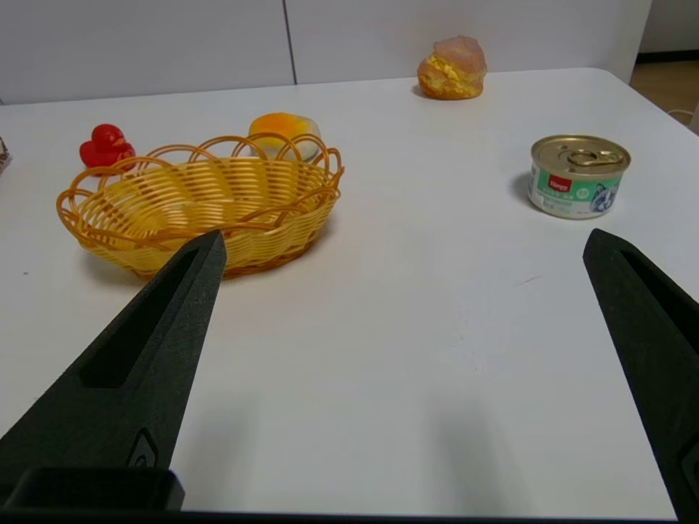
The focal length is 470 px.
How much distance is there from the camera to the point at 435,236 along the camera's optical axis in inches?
12.87

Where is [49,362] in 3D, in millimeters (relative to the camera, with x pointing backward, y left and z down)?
(-269, 169, 56)

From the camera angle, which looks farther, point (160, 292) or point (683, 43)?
point (683, 43)

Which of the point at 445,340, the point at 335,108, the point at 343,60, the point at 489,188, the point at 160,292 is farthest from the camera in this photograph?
the point at 343,60

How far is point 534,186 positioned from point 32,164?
19.01 inches

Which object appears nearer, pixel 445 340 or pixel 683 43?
pixel 445 340

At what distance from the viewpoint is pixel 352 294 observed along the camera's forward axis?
0.29 meters

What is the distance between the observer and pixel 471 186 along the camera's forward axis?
38.1 cm

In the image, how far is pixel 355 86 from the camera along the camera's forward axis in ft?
1.96

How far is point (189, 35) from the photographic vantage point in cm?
59.5

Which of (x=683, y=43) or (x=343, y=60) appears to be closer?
(x=343, y=60)

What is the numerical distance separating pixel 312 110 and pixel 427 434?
1.397 ft

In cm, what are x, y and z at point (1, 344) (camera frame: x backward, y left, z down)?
(-28.3, 20.6, 4.9)

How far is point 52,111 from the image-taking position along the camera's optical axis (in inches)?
23.79

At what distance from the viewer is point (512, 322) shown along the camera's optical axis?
25.9 centimetres

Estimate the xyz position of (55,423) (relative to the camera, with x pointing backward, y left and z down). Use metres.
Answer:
(-0.068, 0.042, 0.023)

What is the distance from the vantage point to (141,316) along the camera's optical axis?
0.09 metres

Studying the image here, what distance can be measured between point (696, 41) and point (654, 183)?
99.08 inches

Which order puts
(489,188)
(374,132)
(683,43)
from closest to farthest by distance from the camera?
(489,188)
(374,132)
(683,43)

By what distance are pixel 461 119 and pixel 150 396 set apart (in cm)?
47.5

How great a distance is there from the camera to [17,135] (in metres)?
0.55

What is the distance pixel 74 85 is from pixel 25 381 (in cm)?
52.0
